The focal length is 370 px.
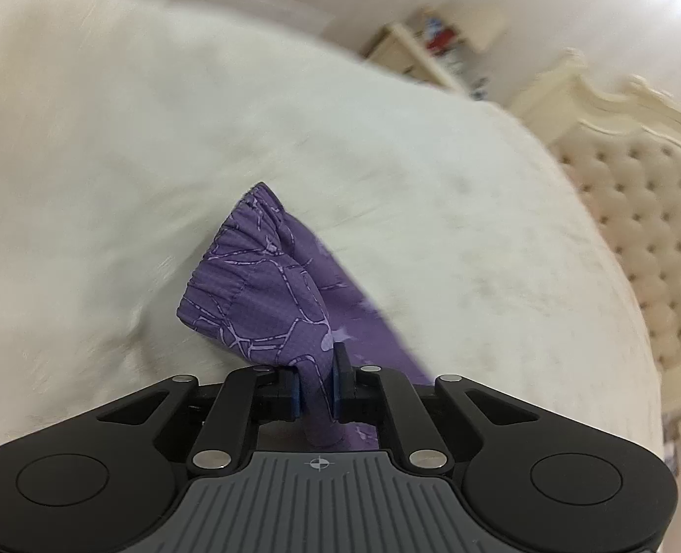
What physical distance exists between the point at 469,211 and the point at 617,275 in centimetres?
120.8

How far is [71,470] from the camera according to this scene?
0.048 meters

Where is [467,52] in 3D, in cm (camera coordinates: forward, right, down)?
(125.8, 54.0, -92.4)

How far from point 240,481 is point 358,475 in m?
0.021

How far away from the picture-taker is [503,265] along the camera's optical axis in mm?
402

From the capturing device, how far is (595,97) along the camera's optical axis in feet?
3.466

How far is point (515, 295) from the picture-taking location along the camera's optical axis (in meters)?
0.399

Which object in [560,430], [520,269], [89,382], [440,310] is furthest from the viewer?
[520,269]

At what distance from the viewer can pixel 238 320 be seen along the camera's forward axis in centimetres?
11.7

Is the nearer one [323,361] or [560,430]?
[560,430]

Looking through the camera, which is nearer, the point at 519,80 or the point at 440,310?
the point at 440,310

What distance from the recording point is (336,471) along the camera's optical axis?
2.34 inches

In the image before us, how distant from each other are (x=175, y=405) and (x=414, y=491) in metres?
0.057

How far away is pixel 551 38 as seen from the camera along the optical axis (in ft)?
3.502

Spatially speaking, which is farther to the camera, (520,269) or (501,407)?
(520,269)

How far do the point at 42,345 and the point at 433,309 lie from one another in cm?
23.2

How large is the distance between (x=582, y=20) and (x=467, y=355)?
1562 millimetres

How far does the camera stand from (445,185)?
1.199 ft

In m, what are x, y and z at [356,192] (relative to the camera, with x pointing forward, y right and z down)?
(0.238, 0.011, -0.055)

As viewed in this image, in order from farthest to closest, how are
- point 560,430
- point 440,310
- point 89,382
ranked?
point 440,310 > point 89,382 > point 560,430

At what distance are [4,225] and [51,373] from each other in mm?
57

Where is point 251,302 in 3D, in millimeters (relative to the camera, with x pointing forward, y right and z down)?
(120, -30, 9)

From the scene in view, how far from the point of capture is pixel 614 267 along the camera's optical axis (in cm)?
114.7
